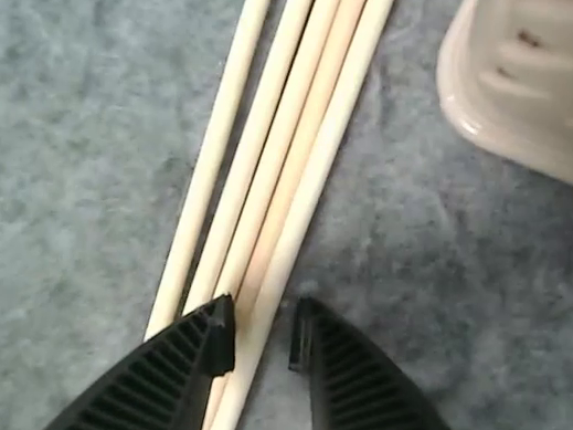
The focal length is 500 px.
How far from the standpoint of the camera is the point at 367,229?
4.77 inches

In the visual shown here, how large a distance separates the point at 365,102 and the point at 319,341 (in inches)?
2.30

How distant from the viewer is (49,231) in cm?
14.1

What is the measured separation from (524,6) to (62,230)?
124 mm

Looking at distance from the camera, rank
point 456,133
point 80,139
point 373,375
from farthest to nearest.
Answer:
point 80,139 > point 456,133 > point 373,375

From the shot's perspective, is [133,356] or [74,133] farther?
[74,133]

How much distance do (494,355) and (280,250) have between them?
0.054 metres

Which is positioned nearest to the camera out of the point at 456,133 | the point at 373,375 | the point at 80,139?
the point at 373,375

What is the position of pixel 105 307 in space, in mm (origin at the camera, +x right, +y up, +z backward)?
(-50, -26, -136)

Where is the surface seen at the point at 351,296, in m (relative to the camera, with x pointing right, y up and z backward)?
(0.016, -0.020, -0.121)

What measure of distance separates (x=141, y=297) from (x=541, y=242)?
0.100 m

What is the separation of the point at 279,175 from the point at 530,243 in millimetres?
60

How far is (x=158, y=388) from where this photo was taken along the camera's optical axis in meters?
0.094

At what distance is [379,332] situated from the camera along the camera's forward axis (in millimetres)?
119

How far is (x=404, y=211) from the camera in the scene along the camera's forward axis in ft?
0.392

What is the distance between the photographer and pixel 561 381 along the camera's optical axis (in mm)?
110

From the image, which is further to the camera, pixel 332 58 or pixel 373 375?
pixel 332 58

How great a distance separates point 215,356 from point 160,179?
0.051m

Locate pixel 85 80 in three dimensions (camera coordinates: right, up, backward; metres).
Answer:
(-0.057, 0.038, -0.141)

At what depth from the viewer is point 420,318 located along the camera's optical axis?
0.384 feet

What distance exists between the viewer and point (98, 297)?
136 mm

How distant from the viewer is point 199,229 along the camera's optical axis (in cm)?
13.0

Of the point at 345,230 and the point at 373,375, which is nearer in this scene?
the point at 373,375
